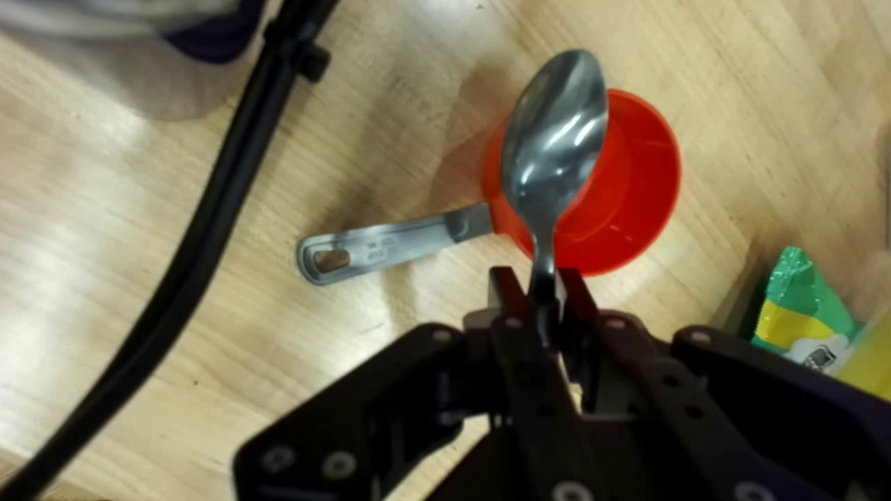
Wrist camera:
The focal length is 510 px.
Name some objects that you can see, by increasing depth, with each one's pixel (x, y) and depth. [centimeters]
red measuring cup: [631, 194]; 22.4 cm
green yellow snack packet: [802, 320]; 27.8 cm

